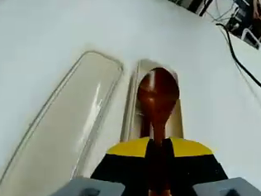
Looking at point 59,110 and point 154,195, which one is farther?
point 59,110

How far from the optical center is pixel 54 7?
0.241 metres

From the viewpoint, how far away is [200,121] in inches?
8.08

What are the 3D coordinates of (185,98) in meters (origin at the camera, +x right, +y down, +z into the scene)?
(0.072, 0.002, 0.223)

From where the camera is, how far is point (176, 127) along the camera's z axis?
0.183 m

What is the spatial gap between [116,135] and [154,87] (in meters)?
0.057

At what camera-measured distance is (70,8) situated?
0.255 m

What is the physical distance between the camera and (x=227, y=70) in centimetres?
32.1

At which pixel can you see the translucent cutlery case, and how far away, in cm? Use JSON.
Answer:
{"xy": [55, 138], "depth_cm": 13.5}

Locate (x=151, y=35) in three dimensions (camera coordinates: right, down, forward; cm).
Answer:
(3.6, -10.9, 29.3)

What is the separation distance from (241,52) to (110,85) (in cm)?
44.7

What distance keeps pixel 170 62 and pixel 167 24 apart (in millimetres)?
139

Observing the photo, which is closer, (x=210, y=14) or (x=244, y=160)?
(x=244, y=160)

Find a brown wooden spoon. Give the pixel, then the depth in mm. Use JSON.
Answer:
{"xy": [158, 94], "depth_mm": 157}

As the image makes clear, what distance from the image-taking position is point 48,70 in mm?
171

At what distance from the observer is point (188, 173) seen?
0.243ft

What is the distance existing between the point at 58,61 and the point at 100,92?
61 millimetres

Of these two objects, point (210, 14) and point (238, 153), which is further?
point (210, 14)

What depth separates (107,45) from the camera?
0.233 m
